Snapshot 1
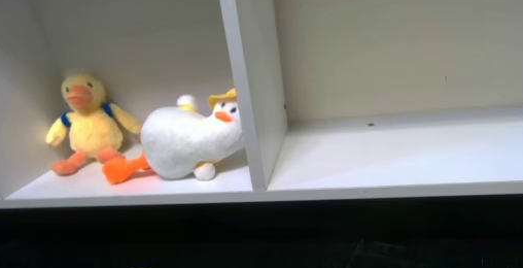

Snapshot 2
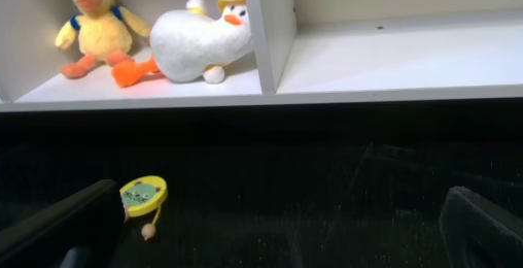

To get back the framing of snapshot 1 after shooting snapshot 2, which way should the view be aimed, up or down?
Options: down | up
up
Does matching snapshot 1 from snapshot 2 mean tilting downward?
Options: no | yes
no
